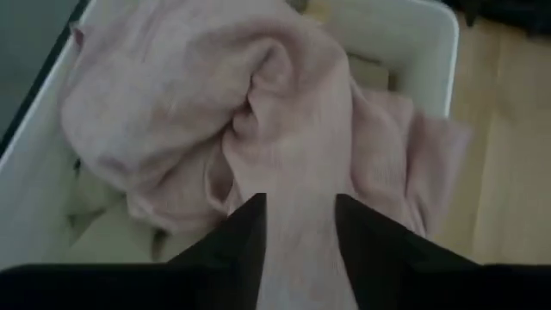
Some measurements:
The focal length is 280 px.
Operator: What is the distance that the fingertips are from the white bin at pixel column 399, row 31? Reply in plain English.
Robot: The gap is 21.6cm.
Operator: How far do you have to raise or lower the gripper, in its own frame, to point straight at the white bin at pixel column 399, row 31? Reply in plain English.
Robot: You'd move 7.7cm up.
